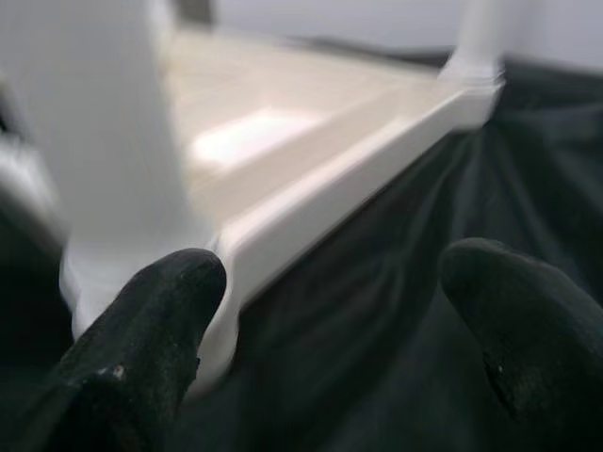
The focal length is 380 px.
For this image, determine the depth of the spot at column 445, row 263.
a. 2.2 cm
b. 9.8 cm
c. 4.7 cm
b
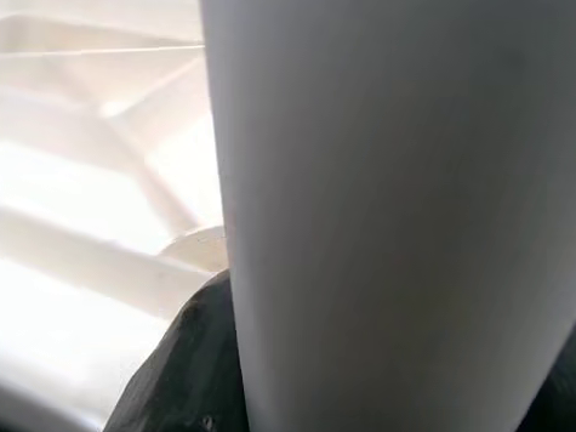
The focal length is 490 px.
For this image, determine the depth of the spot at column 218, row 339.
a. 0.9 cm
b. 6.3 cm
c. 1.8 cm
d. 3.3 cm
b
